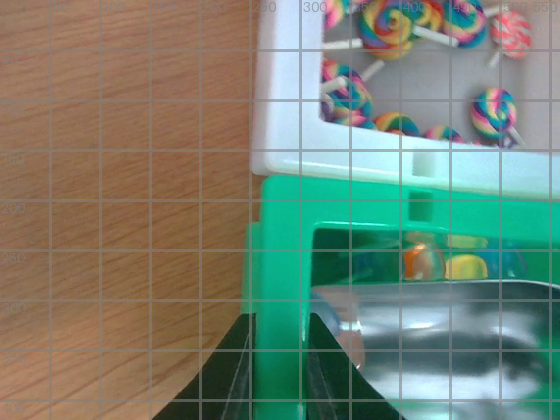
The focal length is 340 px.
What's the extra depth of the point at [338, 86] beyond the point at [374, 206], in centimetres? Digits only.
5.9
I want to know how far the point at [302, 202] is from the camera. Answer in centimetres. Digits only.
7.5
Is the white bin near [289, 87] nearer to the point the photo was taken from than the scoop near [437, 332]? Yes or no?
yes
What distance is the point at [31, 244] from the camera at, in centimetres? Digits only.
12.3
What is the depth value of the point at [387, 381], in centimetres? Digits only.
12.5
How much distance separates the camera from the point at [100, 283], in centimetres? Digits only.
12.9
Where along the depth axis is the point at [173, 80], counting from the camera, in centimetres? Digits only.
13.8
